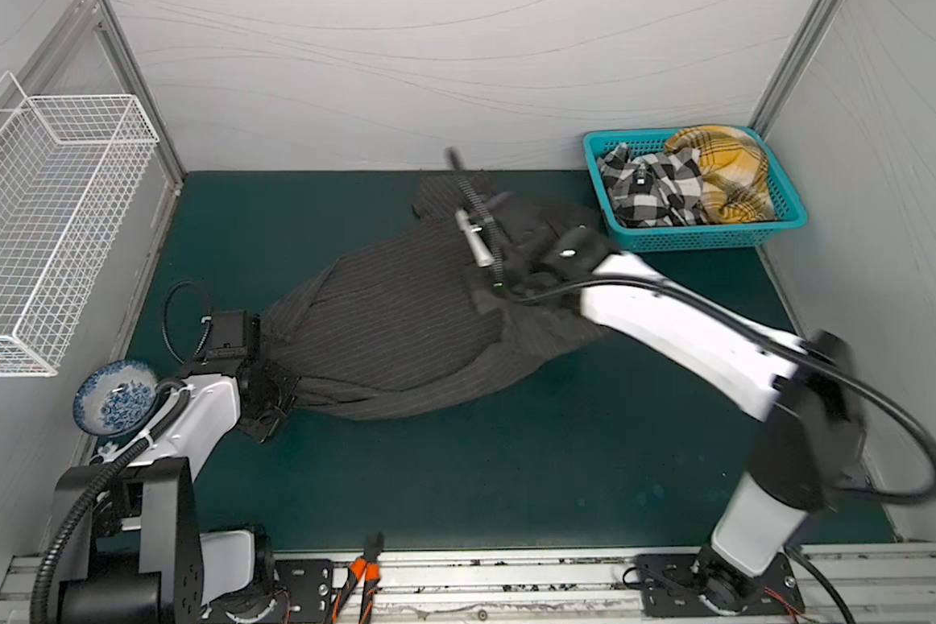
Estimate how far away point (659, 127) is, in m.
1.175
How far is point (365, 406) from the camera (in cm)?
90.2
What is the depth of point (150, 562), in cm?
42.0
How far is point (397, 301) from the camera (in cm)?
103.1
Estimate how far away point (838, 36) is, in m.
0.984
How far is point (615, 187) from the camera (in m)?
1.105
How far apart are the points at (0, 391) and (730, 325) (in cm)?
85.3
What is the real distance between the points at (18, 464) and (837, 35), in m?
1.403
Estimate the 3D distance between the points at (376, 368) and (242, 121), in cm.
57.6
